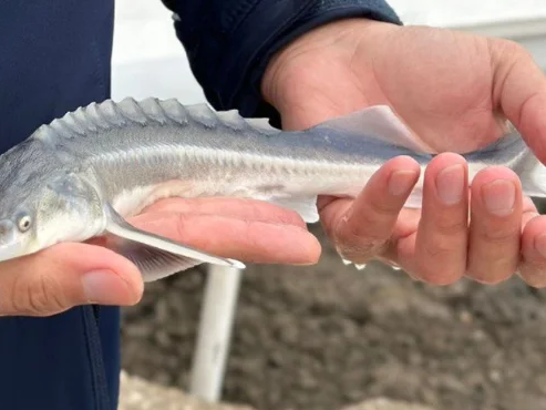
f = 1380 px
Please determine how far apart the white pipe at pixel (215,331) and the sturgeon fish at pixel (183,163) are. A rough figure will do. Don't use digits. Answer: Four hundred thirteen millimetres
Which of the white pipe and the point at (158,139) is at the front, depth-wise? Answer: The point at (158,139)
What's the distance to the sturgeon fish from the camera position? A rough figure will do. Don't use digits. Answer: Five hundred fifty-eight millimetres
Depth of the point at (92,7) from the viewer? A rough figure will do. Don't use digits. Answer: Five hundred thirty-seven millimetres
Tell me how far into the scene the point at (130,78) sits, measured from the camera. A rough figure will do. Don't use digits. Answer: Eight hundred ninety-seven millimetres
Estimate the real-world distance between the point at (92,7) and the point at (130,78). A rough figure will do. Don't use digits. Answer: Three hundred sixty millimetres
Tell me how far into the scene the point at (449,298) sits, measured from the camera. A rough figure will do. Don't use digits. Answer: One thousand one hundred ten millimetres
